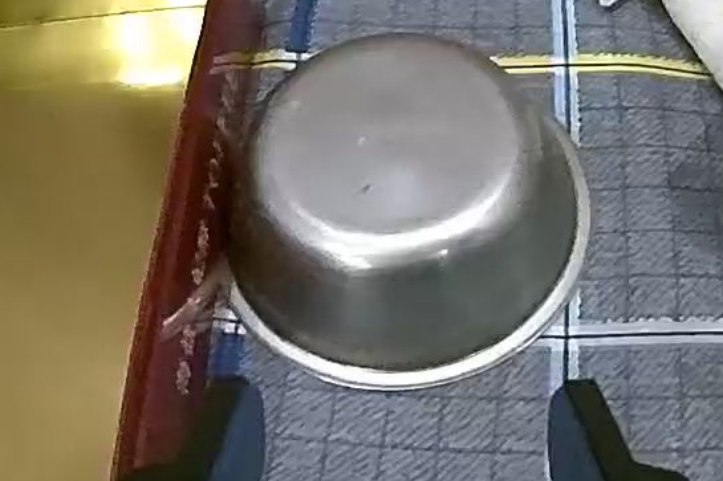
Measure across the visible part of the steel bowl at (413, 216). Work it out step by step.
Real size: about 11.1 cm
Opposite edges: (410, 35), (410, 387)
Size in pixels = 387 - 35 = 352 px
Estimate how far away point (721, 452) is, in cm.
21.7
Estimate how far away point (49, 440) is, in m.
0.235
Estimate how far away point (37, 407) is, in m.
0.241
